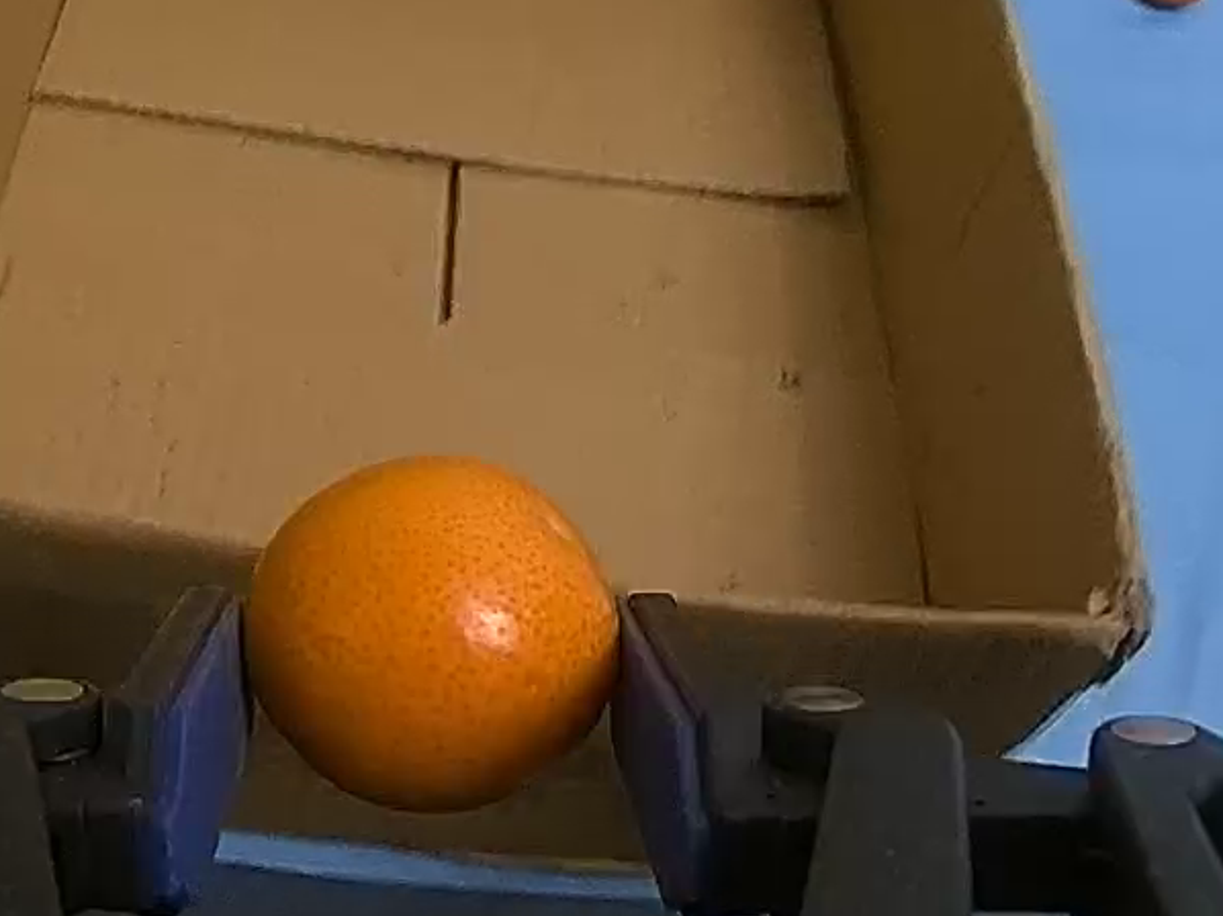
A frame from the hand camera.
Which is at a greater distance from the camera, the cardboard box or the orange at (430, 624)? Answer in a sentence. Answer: Between the orange at (430, 624) and the cardboard box, the one that lies farther from the camera is the cardboard box.
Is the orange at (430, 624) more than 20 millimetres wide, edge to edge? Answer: yes
